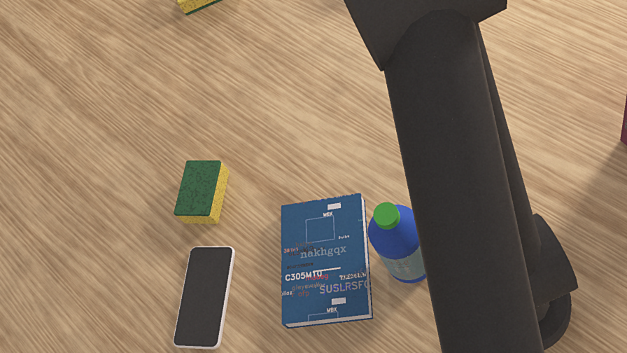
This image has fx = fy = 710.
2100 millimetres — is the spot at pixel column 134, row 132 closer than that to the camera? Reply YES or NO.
YES
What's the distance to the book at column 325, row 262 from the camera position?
~982 millimetres
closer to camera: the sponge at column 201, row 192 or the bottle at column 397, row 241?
The bottle
